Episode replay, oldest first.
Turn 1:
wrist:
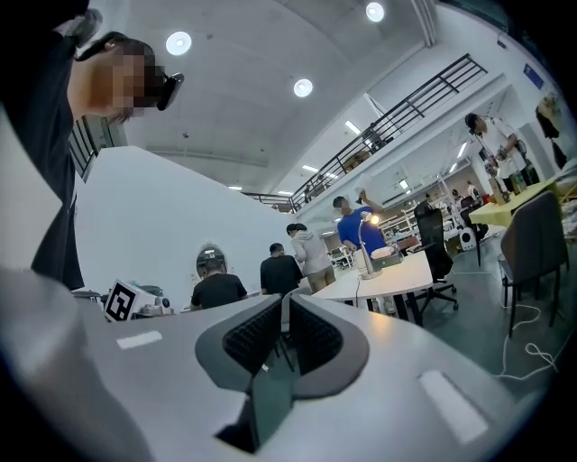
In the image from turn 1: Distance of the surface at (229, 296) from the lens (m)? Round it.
1.1 meters
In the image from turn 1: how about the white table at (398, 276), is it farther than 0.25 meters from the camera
yes
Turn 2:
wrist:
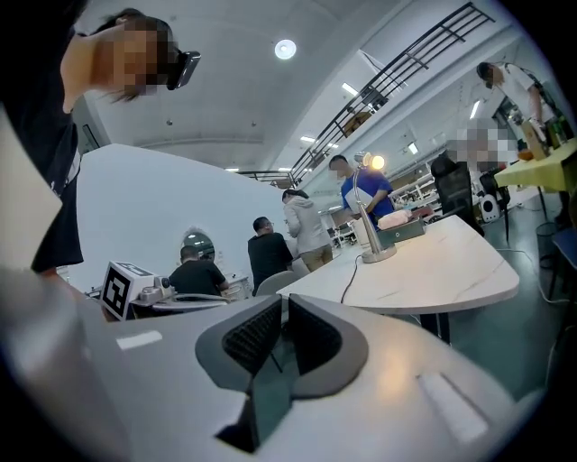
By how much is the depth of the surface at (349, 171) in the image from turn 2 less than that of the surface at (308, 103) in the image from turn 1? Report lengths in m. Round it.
2.4 meters
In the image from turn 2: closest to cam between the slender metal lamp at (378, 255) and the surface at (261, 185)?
the slender metal lamp at (378, 255)
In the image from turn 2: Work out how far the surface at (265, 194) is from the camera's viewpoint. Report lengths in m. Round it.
2.6 meters
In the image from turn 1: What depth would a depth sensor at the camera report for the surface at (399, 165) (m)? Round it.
2.7 meters
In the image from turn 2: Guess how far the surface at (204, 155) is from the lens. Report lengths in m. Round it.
5.2 meters
